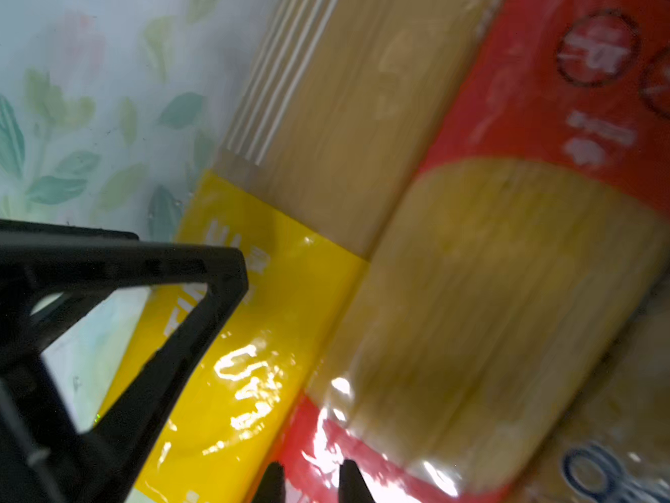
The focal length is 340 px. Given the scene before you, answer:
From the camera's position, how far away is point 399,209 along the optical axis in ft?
0.401

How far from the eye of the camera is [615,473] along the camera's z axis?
0.106 m

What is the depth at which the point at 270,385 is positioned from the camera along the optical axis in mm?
129

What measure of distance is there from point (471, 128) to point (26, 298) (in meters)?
0.127

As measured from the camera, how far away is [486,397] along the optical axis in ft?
0.367

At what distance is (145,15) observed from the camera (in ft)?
0.574

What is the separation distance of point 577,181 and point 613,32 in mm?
39

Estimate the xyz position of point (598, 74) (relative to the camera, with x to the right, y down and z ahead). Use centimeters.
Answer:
(7.4, -4.7, 10.9)

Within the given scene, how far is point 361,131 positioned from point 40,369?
0.113m

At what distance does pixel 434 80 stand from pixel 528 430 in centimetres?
11.0

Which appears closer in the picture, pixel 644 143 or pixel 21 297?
pixel 21 297

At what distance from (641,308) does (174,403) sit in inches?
5.38

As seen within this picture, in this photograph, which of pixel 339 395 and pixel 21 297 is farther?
pixel 339 395

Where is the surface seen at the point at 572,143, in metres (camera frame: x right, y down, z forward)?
(0.069, -0.029, 0.111)

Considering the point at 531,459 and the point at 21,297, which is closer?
the point at 21,297

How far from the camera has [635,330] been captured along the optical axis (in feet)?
0.361

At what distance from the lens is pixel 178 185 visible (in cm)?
16.9

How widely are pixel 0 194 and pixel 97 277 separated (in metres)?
0.190

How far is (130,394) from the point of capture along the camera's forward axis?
79mm

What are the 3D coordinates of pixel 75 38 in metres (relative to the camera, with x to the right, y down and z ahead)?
(-0.143, -0.109, 0.182)

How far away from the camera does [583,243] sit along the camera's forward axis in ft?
0.357
